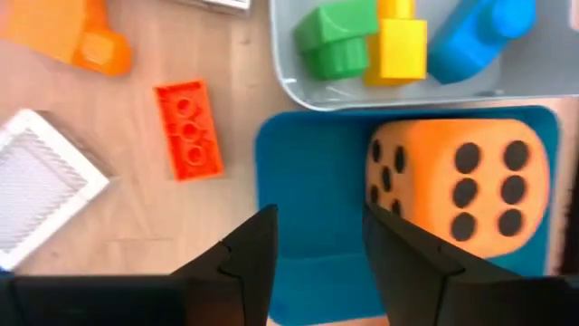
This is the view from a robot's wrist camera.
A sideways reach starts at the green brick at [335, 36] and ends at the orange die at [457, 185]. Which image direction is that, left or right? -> Right.
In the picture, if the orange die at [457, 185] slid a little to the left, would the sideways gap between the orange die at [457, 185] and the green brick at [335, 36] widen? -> No.
